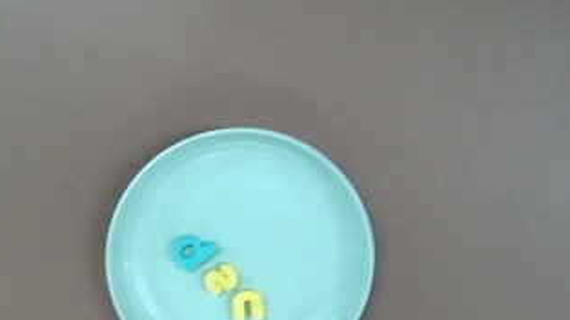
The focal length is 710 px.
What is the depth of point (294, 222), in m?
0.54
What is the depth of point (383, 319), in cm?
55.5
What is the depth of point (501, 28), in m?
0.51
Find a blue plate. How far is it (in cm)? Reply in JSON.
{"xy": [261, 193], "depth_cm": 53.2}
